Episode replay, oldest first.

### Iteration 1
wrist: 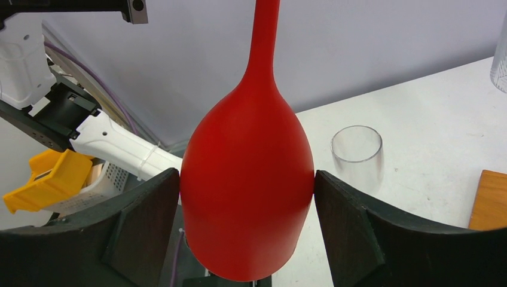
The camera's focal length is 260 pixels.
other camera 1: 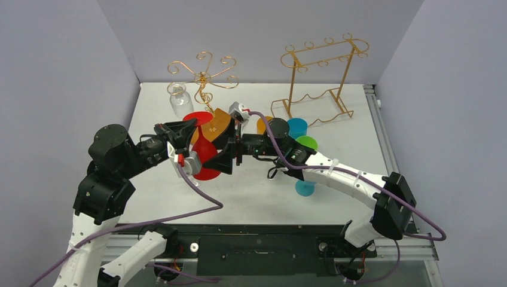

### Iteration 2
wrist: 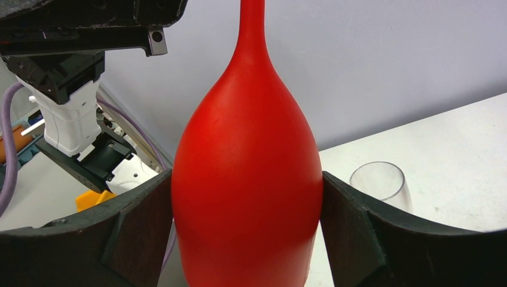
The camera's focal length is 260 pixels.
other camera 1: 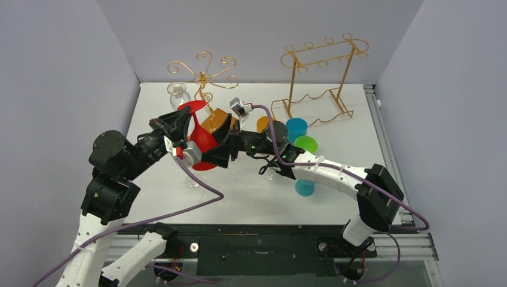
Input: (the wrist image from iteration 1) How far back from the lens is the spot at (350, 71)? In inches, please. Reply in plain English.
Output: 23.4 inches.
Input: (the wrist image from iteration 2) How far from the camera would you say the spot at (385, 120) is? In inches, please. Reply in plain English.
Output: Maybe 23.6 inches.
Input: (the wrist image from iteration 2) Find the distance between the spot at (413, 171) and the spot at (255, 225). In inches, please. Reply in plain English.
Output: About 19.4 inches apart.
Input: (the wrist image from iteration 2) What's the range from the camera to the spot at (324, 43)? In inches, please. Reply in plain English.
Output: About 20.0 inches from the camera.
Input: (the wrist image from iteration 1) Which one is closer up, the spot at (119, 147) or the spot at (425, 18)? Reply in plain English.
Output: The spot at (119, 147) is closer.
